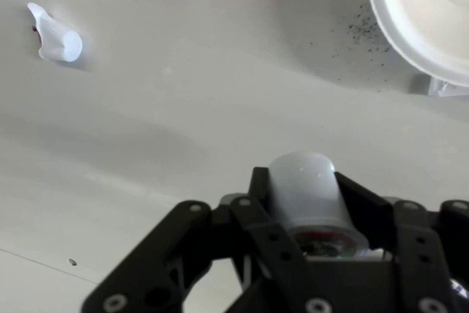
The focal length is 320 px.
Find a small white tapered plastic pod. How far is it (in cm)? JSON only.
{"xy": [305, 193], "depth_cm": 14.0}
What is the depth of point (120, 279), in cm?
8.5
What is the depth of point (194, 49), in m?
0.266
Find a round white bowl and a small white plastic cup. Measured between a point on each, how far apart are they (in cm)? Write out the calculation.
Round white bowl: at (419, 57), depth ≈ 18.2 cm
Small white plastic cup: at (59, 41), depth ≈ 26.8 cm
Difference across the image ≈ 25.7 cm
Depth difference = 26.8 - 18.2 = 8.6 cm
Total distance = √(difference across the image² + depth difference²) = √(25.7² + 8.6²) = 27.1 cm
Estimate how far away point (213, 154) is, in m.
0.314
